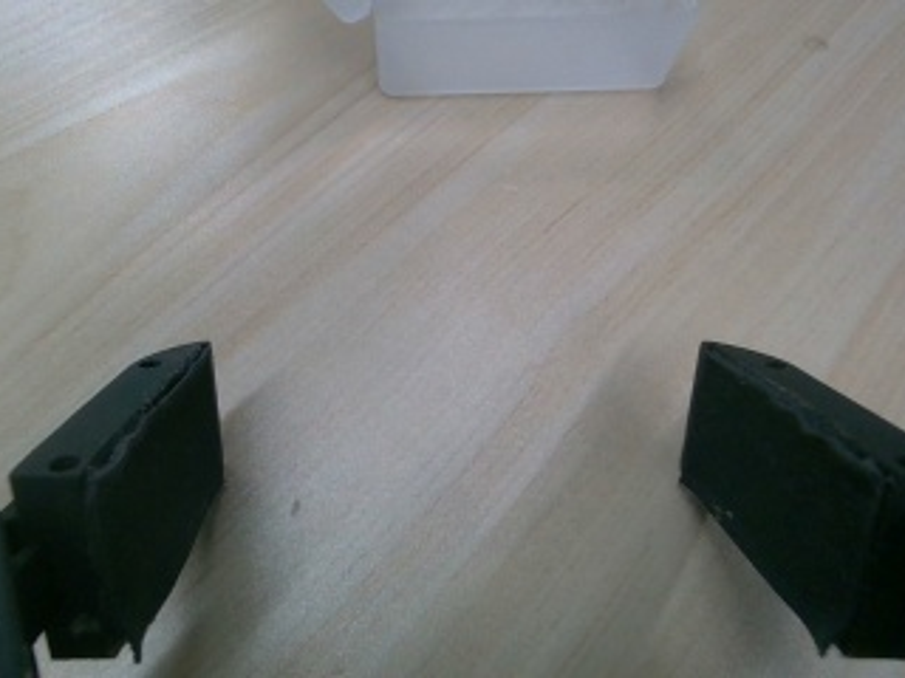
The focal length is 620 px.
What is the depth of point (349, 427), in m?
0.11
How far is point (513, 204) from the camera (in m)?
0.13
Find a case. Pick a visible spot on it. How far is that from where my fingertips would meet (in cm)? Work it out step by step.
Where the fingertips would meet: pixel (445, 380), depth ≈ 11.4 cm
Case: pixel (530, 43), depth ≈ 13.8 cm
Forward = object depth − fingertip depth = 13.8 − 11.4 = 2.4 cm
Right of the fingertips ≈ 2.1 cm
Down from the fingertips ≈ -7.4 cm
Total distance = √(forward² + right² + down²) = √(2.4² + 2.1² + (-7.4)²) = 8.1 cm
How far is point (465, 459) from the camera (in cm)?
10.4
